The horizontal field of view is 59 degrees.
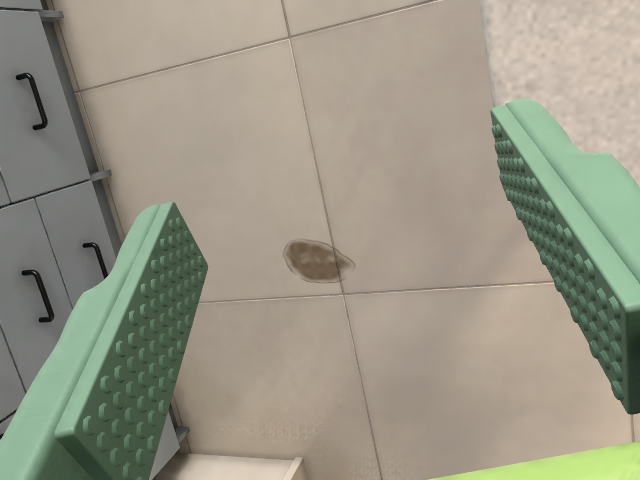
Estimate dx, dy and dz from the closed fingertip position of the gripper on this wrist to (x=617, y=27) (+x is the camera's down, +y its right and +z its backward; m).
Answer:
(-0.087, 0.137, -0.124)

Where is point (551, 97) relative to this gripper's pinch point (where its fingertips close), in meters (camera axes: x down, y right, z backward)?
(-0.059, 0.114, -0.143)

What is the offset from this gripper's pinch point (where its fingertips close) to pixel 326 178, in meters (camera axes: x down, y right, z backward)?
(-0.127, 0.011, -1.152)

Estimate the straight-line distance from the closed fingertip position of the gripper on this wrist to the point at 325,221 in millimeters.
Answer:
1188

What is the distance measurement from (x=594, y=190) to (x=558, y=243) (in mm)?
11

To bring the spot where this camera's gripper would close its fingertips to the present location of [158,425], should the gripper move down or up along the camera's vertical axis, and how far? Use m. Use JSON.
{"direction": "down", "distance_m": 0.050}

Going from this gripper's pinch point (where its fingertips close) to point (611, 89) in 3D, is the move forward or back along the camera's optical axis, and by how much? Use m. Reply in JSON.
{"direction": "forward", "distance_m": 0.133}

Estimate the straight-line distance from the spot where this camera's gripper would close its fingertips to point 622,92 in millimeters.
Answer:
204

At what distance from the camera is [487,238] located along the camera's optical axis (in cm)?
121.4

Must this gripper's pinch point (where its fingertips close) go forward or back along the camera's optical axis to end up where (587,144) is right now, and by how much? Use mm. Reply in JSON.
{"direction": "forward", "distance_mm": 145}

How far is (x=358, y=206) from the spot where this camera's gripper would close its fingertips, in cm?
115.1

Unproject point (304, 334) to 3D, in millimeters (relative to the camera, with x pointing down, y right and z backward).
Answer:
(243, -40, -1454)

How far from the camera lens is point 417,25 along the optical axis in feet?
3.697

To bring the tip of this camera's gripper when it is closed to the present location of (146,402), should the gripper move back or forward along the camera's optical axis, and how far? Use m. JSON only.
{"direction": "back", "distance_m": 0.040}

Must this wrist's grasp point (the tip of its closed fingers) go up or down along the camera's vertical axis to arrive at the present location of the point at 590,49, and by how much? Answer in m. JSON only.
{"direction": "up", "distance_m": 0.079}

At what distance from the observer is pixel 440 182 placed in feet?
3.971

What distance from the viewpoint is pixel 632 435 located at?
1.243 metres

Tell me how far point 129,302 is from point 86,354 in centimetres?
1.4

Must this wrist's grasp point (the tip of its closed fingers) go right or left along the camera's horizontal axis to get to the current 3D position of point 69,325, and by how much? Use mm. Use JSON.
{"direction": "left", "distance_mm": 52}

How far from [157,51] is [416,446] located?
45.88 inches
